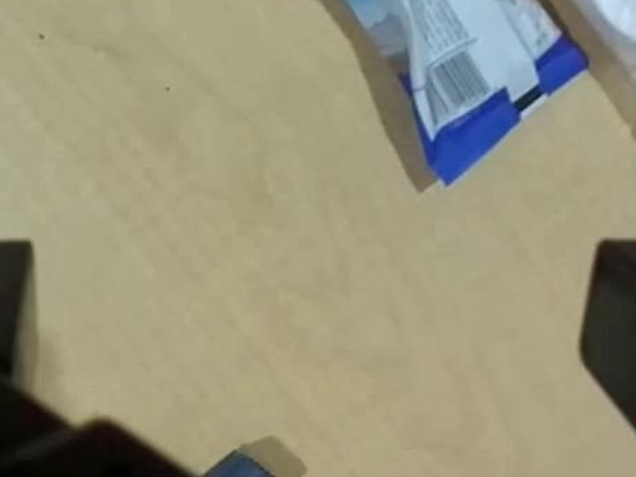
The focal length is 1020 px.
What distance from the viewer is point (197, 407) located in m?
0.427

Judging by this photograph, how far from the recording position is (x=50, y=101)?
0.383 m

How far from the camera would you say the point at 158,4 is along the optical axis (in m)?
0.380

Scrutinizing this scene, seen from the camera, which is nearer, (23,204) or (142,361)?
(23,204)

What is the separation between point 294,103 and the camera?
399 millimetres

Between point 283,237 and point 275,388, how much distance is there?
0.065 m

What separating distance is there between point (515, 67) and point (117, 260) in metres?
0.167

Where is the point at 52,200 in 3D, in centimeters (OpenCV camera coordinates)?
(-10.4, -1.5, 39.3)

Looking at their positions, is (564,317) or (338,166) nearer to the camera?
(338,166)

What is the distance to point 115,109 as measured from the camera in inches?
15.26

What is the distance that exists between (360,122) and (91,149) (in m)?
0.105

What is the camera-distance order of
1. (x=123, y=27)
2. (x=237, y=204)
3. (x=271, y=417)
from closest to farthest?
(x=123, y=27) < (x=237, y=204) < (x=271, y=417)

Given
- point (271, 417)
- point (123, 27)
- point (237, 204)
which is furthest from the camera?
point (271, 417)

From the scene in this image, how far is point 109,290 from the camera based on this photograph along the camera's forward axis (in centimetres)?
40.7

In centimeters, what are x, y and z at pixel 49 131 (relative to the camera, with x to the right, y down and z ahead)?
(-10.4, -4.1, 38.6)

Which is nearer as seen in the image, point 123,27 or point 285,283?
point 123,27

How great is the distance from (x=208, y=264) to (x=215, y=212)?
0.022 m

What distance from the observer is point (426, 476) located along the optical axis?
45.0 centimetres

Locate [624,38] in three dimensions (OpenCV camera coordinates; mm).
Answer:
(107, -72, 390)

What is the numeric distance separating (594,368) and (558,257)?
0.266m

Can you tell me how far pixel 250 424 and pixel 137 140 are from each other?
12.9 centimetres

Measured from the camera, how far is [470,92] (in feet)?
1.288

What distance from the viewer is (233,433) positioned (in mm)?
432
